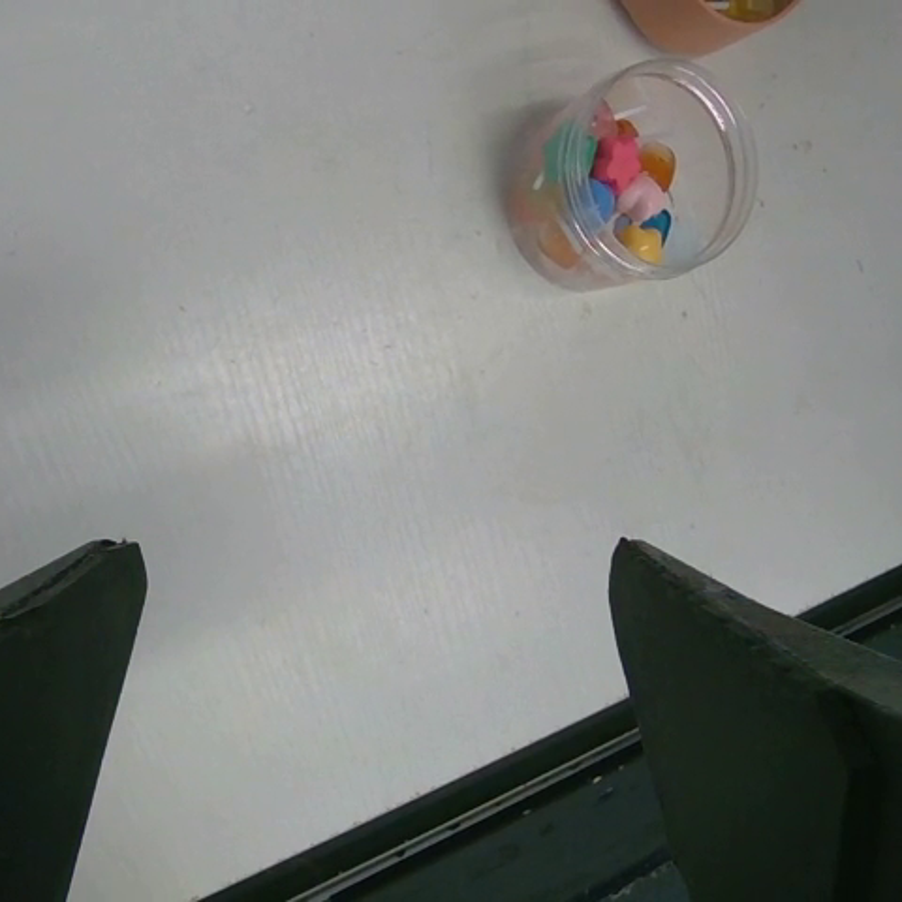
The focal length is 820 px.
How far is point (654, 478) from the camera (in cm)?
39.9
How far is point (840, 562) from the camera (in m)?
0.44
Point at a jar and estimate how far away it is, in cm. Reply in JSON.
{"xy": [658, 108], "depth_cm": 34.5}
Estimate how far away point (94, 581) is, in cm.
12.6
